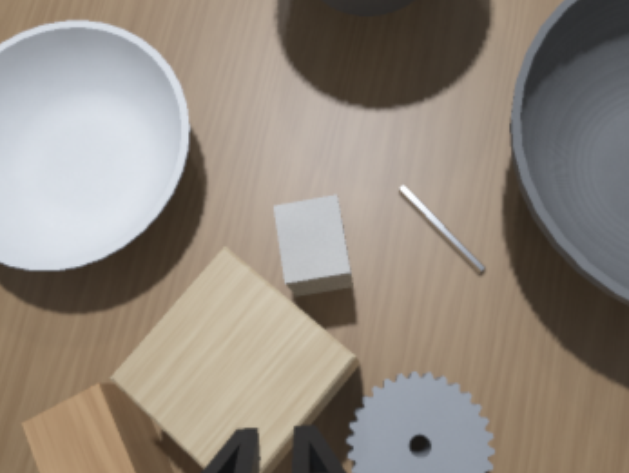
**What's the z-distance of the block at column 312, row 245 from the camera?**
I'd estimate 23.5 centimeters.

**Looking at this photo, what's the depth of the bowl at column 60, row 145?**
28.7 centimeters.

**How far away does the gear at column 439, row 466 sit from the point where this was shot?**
Roughly 22.4 centimeters.

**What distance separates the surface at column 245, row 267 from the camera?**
That's 21.3 centimeters.

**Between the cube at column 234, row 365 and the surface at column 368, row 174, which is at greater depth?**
I'd go with the surface at column 368, row 174.

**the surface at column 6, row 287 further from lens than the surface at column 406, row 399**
Yes

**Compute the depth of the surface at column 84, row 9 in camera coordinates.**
30.6 centimeters, roughly.

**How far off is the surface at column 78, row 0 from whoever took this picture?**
It's roughly 30.7 centimeters from the lens.

